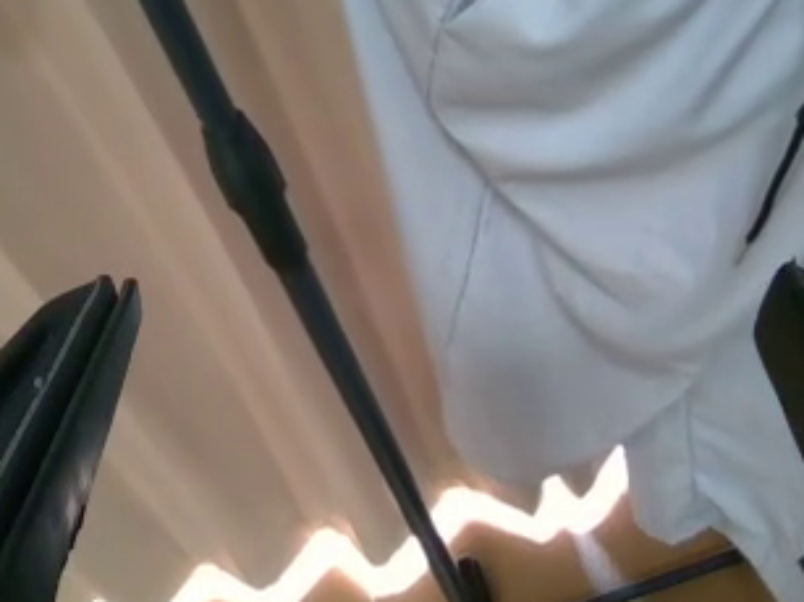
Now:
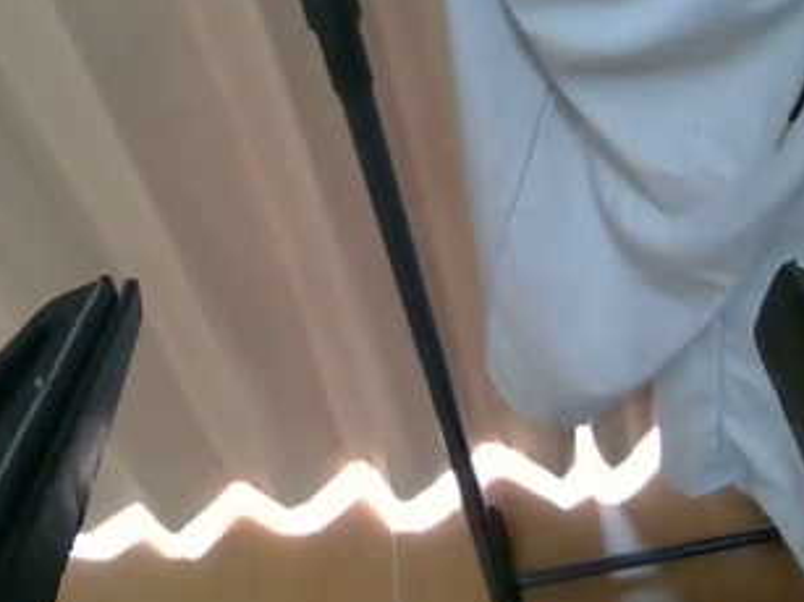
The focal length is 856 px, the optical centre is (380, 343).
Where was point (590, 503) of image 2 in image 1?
[565, 535]
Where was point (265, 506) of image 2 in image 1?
[234, 588]
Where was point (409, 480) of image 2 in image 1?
[379, 542]
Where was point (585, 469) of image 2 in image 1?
[554, 503]
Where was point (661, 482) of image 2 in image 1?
[631, 510]
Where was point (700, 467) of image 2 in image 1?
[675, 518]
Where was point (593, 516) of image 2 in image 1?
[569, 548]
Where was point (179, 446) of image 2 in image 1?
[136, 545]
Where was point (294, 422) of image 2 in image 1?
[253, 503]
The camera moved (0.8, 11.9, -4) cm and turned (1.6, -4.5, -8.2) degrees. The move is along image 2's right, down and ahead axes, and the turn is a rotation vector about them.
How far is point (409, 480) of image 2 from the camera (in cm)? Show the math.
Same point in image 1: (379, 542)
Lens distortion: small
With the camera's turn undone = (379, 542) rotated by (-1.6, 4.5, 8.2) degrees = (416, 570)
Parallax in y = 570 − 480 = 90 px
Pixels from centre = 570 − 343 = 227 px
Depth = (focal length × move down − pixels from centre × move ahead) / parallax = (856 × 11.9 − 227 × (-4)) / 90 = (10186.4 − (-908)) / 90 = 11094.4 / 90 = 123.3 cm
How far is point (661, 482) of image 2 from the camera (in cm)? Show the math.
Same point in image 1: (631, 510)
Lens distortion: small
With the camera's turn undone = (631, 510) rotated by (-1.6, 4.5, 8.2) degrees = (678, 580)
Parallax in y = 580 − 482 = 98 px
Pixels from centre = 580 − 343 = 237 px
Depth = (focal length × move down − pixels from centre × move ahead) / parallax = (856 × 11.9 − 237 × (-4)) / 98 = (10186.4 − (-948)) / 98 = 11134.4 / 98 = 113.6 cm
